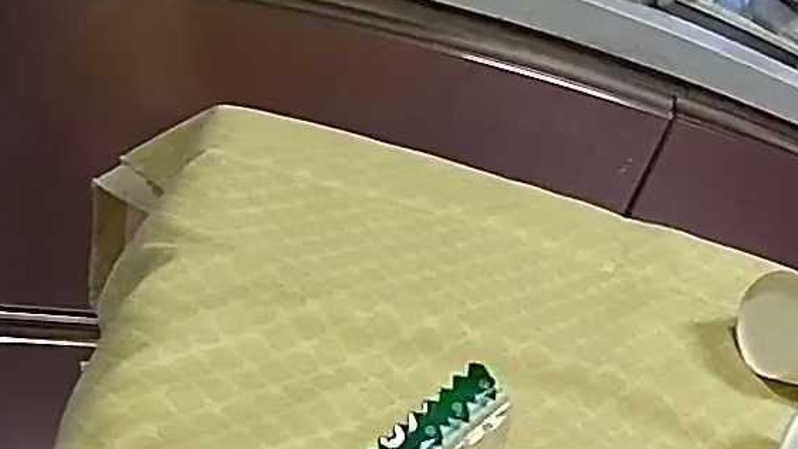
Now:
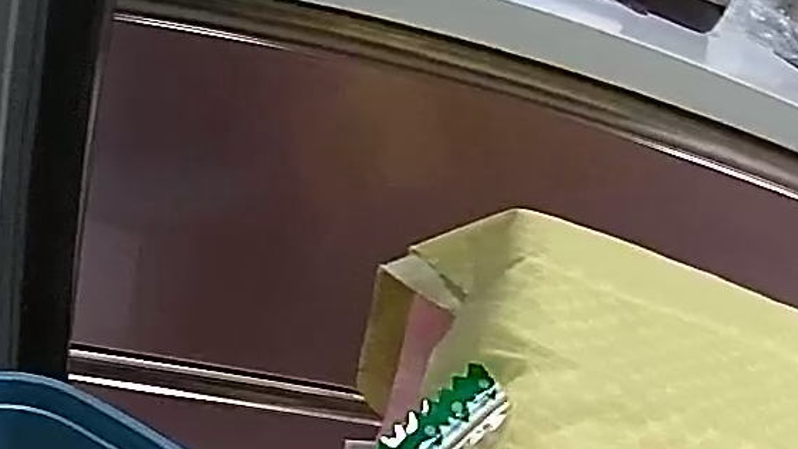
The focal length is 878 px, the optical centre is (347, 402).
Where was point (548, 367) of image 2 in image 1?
[209, 252]
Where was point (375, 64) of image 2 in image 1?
out of view
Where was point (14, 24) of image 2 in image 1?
out of view
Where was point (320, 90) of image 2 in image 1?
[46, 12]
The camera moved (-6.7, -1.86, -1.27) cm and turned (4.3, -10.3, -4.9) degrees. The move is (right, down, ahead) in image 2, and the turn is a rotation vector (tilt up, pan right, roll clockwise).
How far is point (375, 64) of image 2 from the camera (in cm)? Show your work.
Same point in image 1: out of view, so can't triangulate
Depth ≈ 60.0 cm
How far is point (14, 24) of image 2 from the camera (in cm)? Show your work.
Same point in image 1: out of view, so can't triangulate
Depth ≈ 46.9 cm
